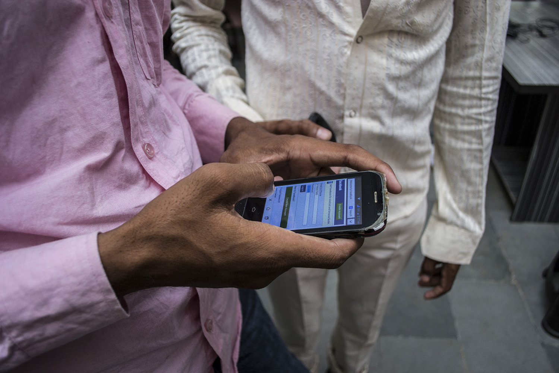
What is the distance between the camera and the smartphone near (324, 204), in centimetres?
That's 33 centimetres.
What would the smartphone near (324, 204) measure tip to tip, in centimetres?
Somewhere around 11 centimetres.
